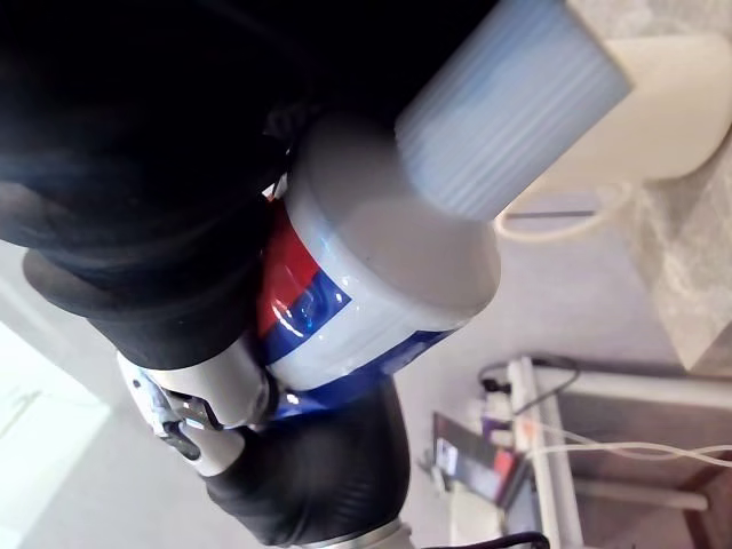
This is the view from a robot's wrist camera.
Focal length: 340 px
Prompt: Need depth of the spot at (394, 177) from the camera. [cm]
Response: 7.0

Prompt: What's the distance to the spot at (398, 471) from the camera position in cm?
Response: 14.6

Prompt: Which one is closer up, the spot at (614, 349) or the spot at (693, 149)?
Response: spot at (693, 149)

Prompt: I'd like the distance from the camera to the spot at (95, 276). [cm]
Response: 6.3

